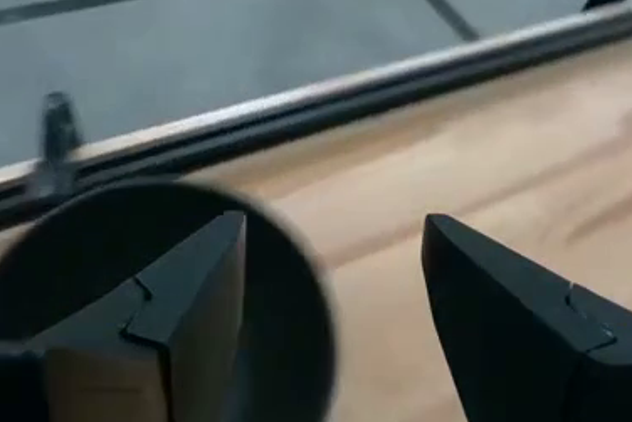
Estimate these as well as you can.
which way to nudge the arm for the black bowl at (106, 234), left or right Left
What is the projected distance from the fingertips to the black bowl along the approach direction? Around 5.4 in
